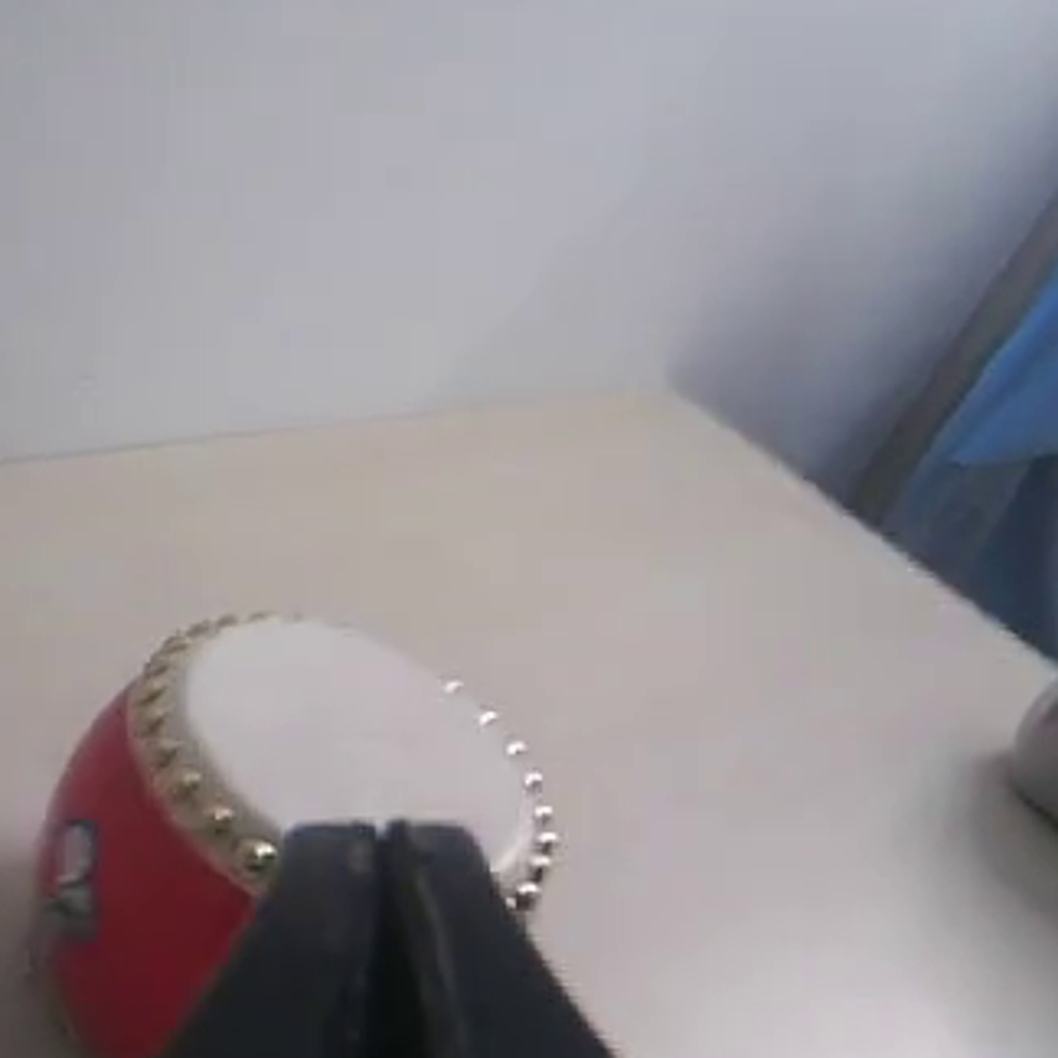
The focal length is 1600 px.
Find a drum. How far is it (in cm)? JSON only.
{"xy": [259, 729], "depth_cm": 42.3}
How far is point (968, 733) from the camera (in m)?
0.845
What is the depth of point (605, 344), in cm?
99.4
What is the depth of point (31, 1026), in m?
0.446
